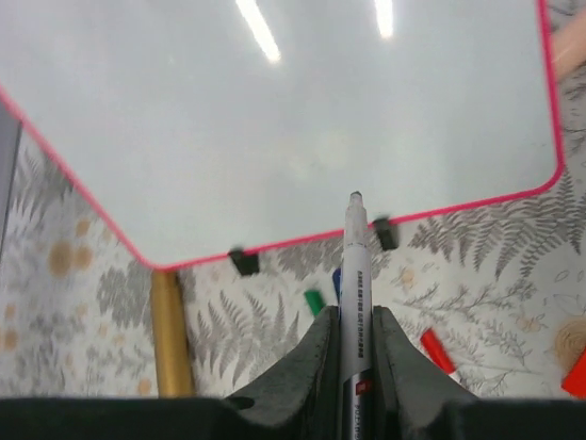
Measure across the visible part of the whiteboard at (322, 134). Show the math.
Actual size ~ 43.3 cm
Endpoints: (33, 134), (557, 134)
Size in the image = 557 - 33 = 524 px
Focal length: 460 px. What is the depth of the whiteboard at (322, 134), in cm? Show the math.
Depth = focal length * actual size / size in the image = 460 * 43.3 / 524 = 38.0 cm
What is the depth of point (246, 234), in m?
0.45
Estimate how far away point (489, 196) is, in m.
0.36
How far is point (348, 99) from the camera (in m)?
0.33
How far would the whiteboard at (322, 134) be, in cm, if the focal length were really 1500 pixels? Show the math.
Depth = focal length * actual size / size in the image = 1500 * 43.3 / 524 = 124.0 cm
